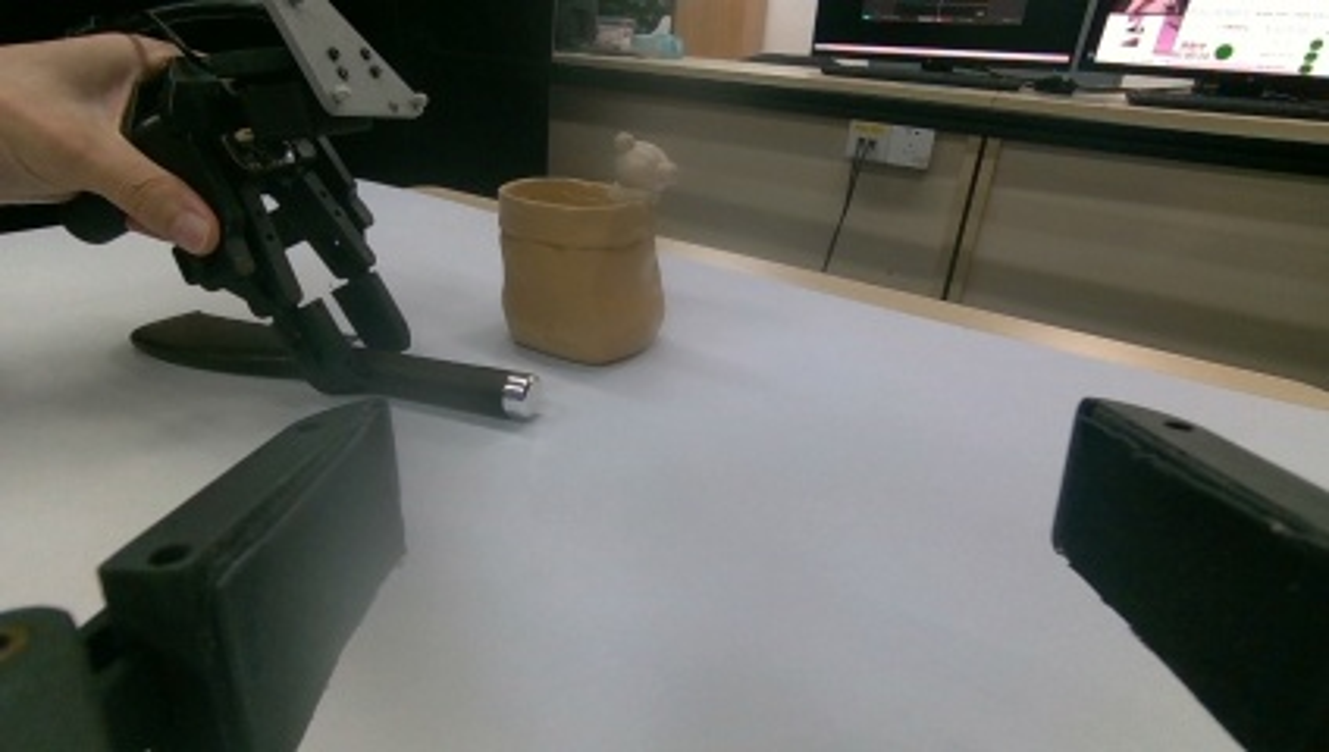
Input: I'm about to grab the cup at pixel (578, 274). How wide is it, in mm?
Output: 78 mm
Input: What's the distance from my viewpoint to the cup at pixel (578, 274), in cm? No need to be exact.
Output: 32 cm
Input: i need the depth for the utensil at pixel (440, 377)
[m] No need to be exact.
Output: 0.29 m
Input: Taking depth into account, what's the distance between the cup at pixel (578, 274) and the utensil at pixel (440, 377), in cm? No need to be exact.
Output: 8 cm
